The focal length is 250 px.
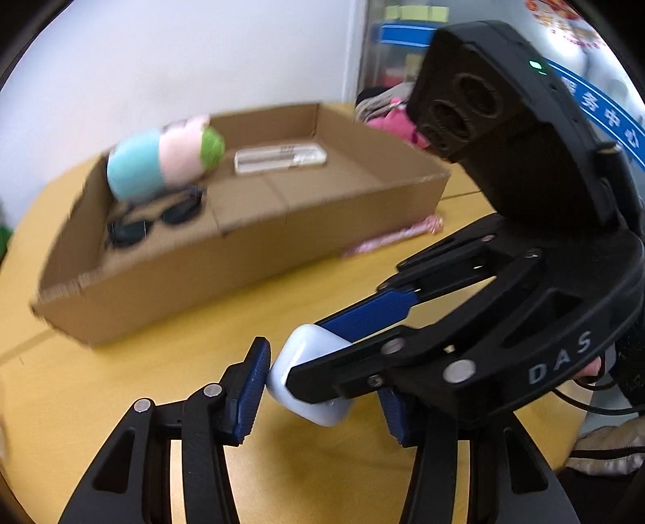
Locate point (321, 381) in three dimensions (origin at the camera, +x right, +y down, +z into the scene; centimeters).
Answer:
(0.1, 3.9, 8.9)

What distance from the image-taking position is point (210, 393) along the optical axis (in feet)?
0.241

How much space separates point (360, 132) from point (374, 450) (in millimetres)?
429

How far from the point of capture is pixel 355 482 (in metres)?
0.122

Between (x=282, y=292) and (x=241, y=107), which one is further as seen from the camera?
(x=241, y=107)

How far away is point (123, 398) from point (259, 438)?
11.8 cm

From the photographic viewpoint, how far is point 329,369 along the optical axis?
0.283 feet

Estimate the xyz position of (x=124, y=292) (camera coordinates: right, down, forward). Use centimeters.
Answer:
(-13.2, 0.9, 13.1)

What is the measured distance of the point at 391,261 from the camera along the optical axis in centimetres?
25.6

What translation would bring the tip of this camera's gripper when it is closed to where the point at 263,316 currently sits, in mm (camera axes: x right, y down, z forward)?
(-46, -3, 72)

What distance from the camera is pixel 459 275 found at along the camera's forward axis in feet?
0.357

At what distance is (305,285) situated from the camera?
0.741 ft

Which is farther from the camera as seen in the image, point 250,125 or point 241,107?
point 241,107

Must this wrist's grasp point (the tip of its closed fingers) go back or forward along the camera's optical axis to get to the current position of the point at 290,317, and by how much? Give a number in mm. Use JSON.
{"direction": "forward", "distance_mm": 73}

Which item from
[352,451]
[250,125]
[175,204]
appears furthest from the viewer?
[250,125]

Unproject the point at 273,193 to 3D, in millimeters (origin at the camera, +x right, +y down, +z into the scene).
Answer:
(-60, -113, 315)

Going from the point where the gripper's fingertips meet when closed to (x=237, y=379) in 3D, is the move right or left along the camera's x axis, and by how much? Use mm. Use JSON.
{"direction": "left", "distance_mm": 30}

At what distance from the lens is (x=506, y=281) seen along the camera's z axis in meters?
0.060

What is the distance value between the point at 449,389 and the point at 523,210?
80mm

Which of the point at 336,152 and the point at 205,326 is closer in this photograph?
the point at 205,326

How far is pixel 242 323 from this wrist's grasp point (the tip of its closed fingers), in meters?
0.091

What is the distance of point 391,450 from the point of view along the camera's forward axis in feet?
0.450

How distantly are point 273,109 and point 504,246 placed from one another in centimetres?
47.2

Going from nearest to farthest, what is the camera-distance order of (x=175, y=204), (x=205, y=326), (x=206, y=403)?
(x=206, y=403) → (x=205, y=326) → (x=175, y=204)

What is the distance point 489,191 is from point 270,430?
18.9cm

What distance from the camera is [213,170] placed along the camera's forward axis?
14.08 inches

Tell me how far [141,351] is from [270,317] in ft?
0.396
